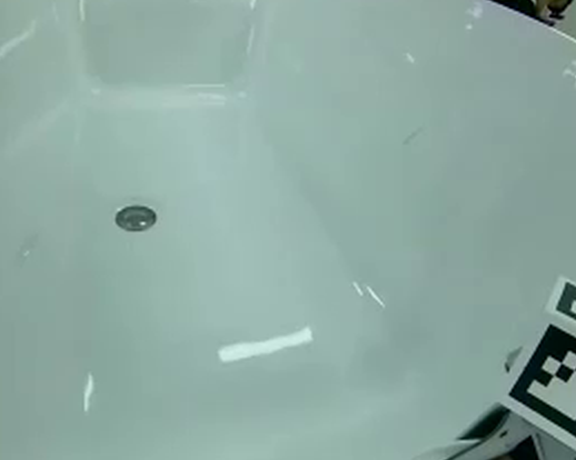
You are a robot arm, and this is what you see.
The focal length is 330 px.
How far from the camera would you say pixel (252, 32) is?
It's roughly 0.964 m from the lens.

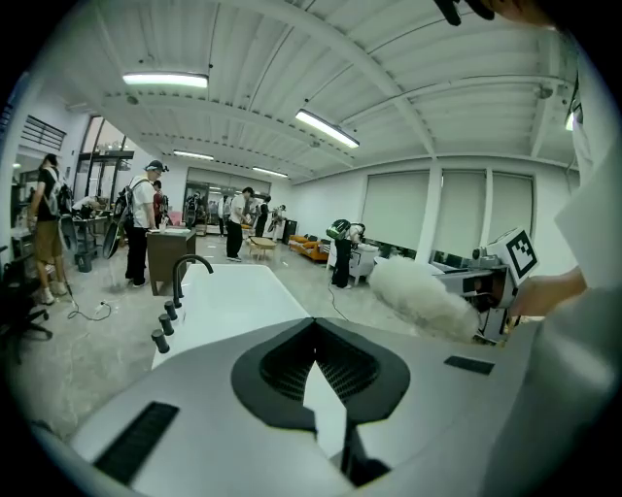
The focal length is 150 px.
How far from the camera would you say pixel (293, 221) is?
It's roughly 5.196 m from the lens.

